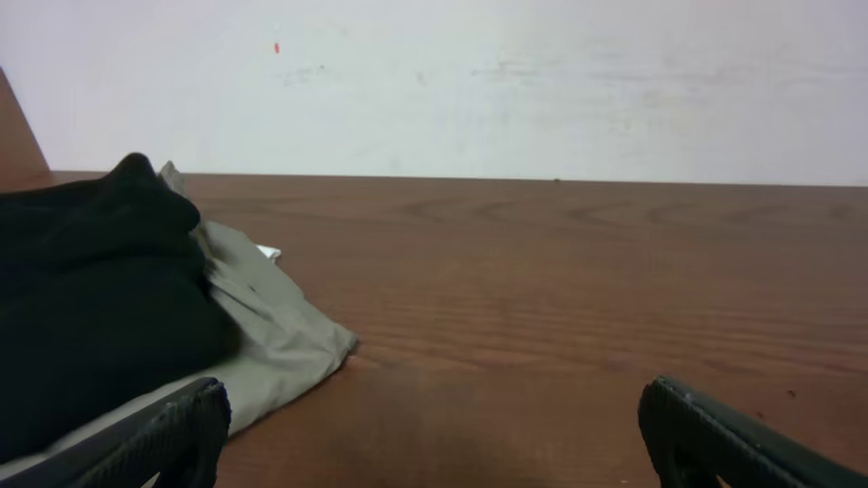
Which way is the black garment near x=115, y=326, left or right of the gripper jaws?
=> Left.
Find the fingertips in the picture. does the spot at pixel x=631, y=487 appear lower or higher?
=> Lower.
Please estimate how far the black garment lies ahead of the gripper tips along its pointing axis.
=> Approximately 12.5 centimetres.
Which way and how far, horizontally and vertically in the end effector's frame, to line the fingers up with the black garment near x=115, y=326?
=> Left by 17.6 centimetres, down by 7.4 centimetres.
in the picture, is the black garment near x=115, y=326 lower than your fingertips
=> No.
